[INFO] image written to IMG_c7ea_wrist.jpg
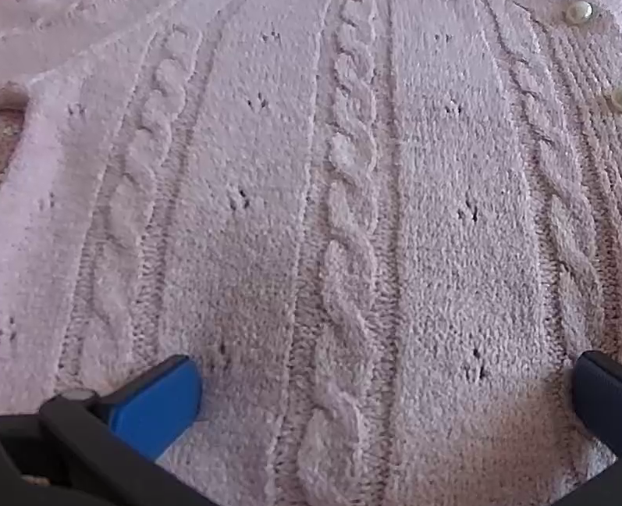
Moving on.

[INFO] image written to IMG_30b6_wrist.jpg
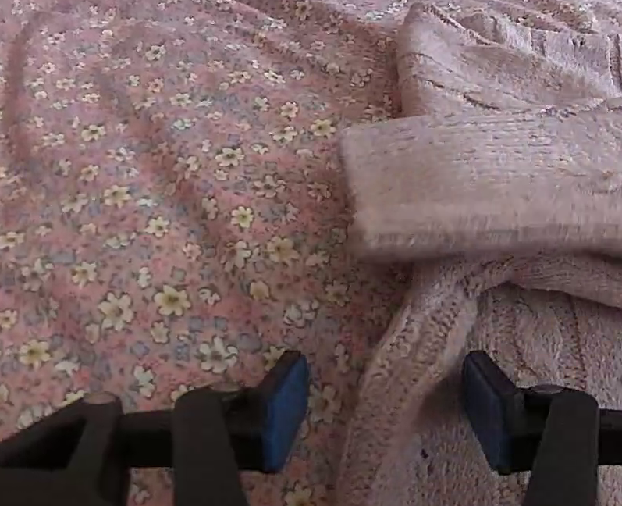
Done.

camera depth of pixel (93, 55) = 28.5 centimetres
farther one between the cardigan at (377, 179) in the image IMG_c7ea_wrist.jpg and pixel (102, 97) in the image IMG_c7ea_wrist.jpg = pixel (102, 97) in the image IMG_c7ea_wrist.jpg
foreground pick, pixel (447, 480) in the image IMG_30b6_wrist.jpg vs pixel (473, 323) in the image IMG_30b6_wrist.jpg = pixel (447, 480) in the image IMG_30b6_wrist.jpg
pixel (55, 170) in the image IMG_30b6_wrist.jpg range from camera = 22.0 centimetres
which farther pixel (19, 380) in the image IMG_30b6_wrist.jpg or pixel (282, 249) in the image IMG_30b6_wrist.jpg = pixel (282, 249) in the image IMG_30b6_wrist.jpg
